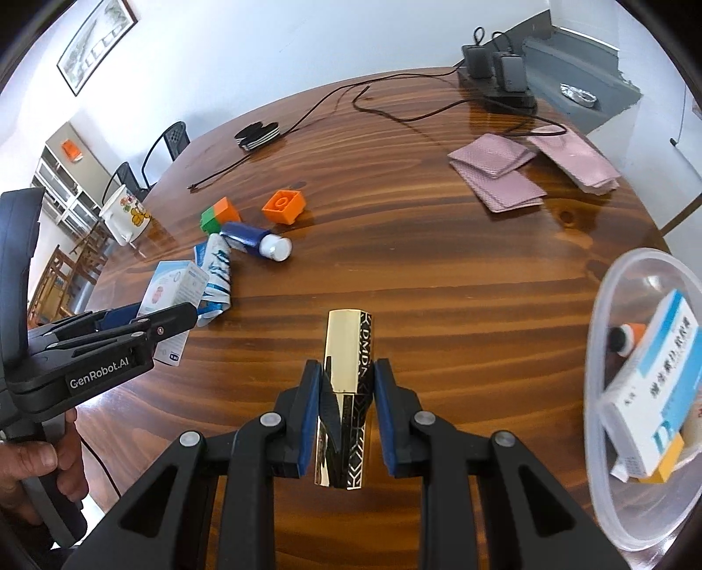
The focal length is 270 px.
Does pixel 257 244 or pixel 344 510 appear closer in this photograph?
pixel 344 510

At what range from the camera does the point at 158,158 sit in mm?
1754

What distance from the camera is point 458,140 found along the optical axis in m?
0.271

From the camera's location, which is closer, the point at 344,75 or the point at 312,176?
the point at 312,176

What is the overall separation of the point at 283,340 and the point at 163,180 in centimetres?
68.3

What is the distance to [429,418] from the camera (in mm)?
74

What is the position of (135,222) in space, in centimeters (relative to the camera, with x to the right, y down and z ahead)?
(-42.4, -15.7, 40.5)

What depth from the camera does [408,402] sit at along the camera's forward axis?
3.33 inches

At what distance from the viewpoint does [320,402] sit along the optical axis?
10.6 centimetres

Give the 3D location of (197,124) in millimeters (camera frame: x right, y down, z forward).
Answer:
(-1207, -1426, 1600)

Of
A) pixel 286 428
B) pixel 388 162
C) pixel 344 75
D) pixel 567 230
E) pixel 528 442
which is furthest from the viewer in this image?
pixel 344 75

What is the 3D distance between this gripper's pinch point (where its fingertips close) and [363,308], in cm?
7.3

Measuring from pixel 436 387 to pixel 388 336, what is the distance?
4.8 centimetres

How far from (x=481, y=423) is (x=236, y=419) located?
0.169 m

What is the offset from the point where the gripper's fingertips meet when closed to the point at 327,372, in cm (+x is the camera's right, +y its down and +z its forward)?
(-0.9, -0.6, -1.8)

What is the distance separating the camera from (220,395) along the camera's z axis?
0.191 m

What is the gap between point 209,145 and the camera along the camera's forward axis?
55.9 centimetres

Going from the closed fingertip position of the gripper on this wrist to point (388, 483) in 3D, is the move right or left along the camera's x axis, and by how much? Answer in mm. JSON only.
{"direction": "right", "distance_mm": 24}

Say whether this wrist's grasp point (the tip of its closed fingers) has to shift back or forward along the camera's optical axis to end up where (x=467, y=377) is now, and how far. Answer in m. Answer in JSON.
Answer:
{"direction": "forward", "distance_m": 0.020}

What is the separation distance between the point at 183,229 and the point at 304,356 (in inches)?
12.12

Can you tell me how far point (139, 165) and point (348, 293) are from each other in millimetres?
2941

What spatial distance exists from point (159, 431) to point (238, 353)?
12.2 centimetres

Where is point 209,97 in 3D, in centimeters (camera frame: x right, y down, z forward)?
(-103.5, -153.5, 141.9)

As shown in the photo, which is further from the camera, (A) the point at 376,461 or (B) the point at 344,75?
(B) the point at 344,75

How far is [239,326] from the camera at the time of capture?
21.9 centimetres

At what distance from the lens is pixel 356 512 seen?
0.125 m

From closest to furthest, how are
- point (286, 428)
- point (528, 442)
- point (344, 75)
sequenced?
point (286, 428) < point (528, 442) < point (344, 75)
